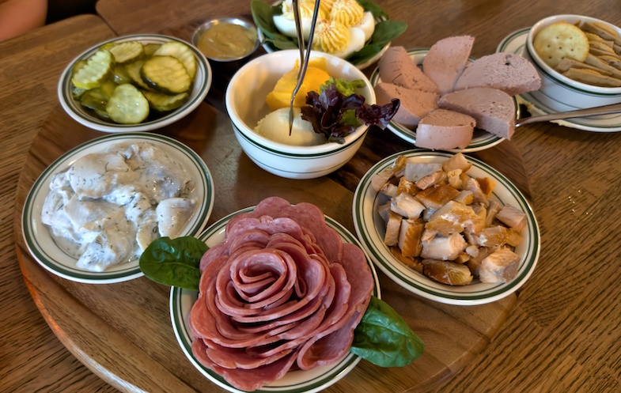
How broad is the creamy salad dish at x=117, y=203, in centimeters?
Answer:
About 10.9 centimeters.
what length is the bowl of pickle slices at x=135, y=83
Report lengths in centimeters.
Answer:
About 13.5 centimeters.
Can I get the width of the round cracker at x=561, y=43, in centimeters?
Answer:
About 5.1 centimeters.
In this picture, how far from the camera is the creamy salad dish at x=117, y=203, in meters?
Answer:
About 0.393 meters.
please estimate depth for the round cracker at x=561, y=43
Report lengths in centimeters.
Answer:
About 49.6 centimeters.
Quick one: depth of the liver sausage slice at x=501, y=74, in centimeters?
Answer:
About 46.7 centimeters.
